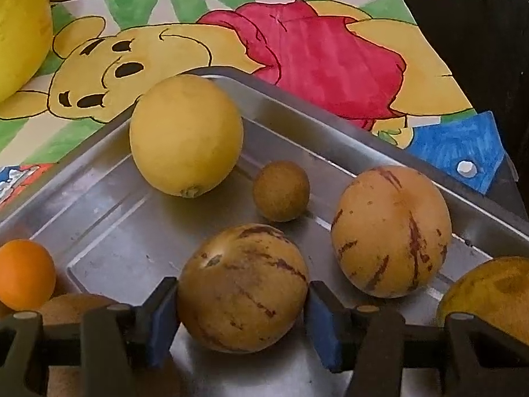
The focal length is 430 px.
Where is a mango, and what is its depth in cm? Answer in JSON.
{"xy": [528, 309], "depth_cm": 11.1}
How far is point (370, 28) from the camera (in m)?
0.345
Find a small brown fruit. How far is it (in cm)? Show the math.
Pixel: (282, 190)
Edge pixels: (273, 161), (288, 222)
Size in pixels = sqrt((288 - 273)^2 + (222 - 161)^2) = 63 px
Real size: about 2.8 cm
Distance = focal length * real size / size in pixels = 430 * 2.8 / 63 = 19.1 cm
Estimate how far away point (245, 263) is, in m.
0.135
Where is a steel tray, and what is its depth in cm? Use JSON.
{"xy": [99, 213], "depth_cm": 22.2}
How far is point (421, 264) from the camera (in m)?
0.146
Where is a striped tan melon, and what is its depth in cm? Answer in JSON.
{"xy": [242, 287], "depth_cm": 13.1}
